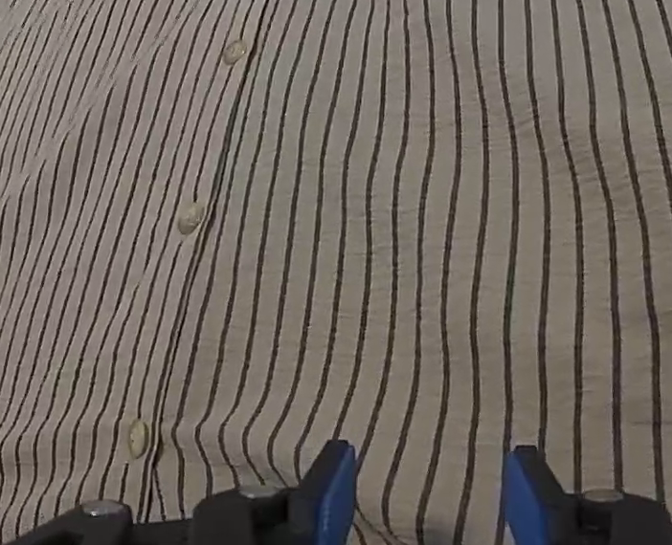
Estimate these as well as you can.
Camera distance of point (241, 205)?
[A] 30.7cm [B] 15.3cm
A
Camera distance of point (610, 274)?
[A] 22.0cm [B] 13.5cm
A
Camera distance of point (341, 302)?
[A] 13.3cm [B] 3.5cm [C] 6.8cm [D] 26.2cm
D
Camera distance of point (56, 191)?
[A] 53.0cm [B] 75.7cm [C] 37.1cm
C
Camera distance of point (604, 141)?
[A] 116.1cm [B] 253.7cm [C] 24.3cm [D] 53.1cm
C
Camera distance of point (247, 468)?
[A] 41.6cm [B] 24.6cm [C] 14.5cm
B
